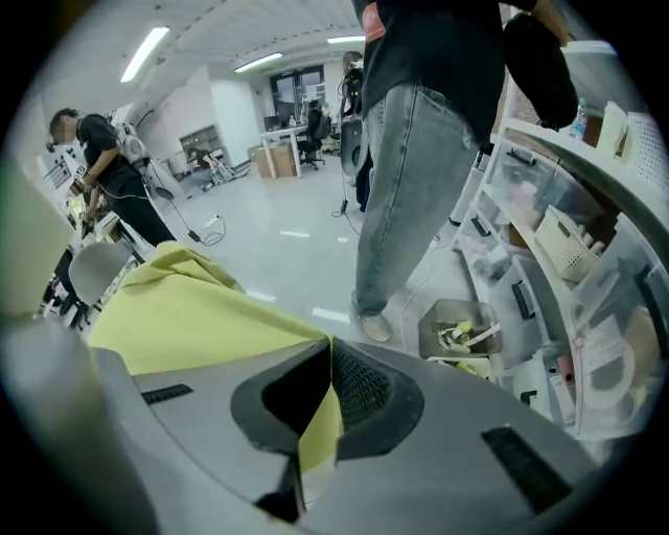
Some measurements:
Operator: Any open grey box in view?
Robot: yes
Operator: Is the spot at pixel (340,279) more than 0.5 metres from where the picture was taken?
Robot: yes
